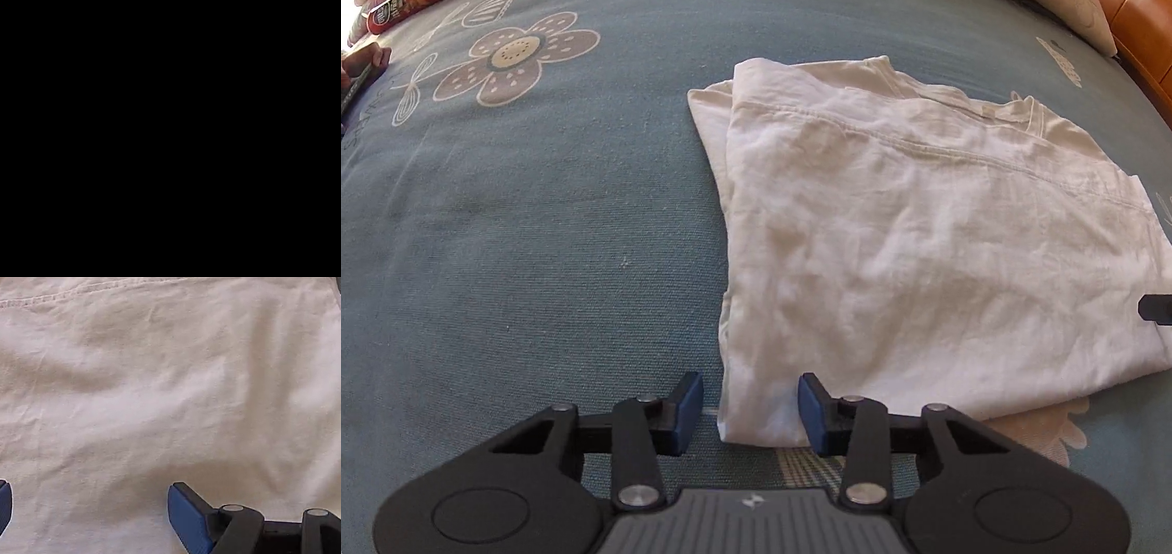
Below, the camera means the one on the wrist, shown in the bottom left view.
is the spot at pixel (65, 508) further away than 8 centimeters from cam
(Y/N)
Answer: Y.
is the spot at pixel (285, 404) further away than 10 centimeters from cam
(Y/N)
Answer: Y.
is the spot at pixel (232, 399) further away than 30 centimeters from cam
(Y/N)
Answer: N.
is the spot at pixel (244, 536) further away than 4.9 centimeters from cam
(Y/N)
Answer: Y.
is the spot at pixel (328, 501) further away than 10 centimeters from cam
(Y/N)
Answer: Y.
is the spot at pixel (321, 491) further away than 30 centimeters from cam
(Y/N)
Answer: N.
